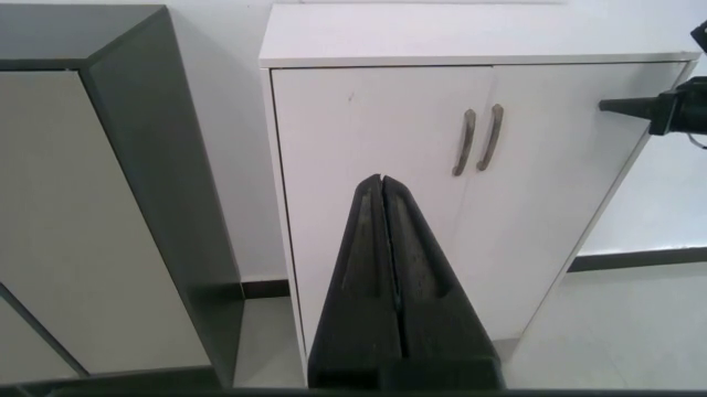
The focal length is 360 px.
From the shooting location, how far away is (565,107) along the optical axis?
1.472ft

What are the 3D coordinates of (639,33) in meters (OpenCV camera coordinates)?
(0.381, -0.229, 0.480)

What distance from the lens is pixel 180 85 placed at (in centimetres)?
60.7

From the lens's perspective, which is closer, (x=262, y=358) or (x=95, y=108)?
(x=95, y=108)

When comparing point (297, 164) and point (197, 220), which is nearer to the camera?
point (297, 164)

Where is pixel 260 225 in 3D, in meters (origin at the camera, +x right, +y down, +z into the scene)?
(-0.223, 0.050, 0.866)

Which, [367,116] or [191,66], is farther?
[191,66]

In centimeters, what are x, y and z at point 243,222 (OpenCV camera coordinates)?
(-25.9, 4.2, 85.4)

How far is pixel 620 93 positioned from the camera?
0.45 metres

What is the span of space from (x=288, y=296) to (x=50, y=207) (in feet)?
2.11

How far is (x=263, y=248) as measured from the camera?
36.04 inches

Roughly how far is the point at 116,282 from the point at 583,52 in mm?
714

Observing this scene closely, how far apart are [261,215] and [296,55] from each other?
0.52 metres

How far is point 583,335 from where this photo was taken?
94.8cm

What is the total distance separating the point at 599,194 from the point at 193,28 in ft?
2.30

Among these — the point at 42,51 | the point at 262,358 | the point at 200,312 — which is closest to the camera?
the point at 42,51

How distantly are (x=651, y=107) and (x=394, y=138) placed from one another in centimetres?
28.1

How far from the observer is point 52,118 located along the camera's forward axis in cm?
38.5

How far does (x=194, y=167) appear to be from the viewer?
666 mm

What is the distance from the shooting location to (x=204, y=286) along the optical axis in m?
0.69

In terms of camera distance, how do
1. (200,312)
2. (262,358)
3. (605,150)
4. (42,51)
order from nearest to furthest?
(42,51) → (605,150) → (200,312) → (262,358)

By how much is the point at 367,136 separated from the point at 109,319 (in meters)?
0.54

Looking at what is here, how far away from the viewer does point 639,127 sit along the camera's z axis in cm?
48.3
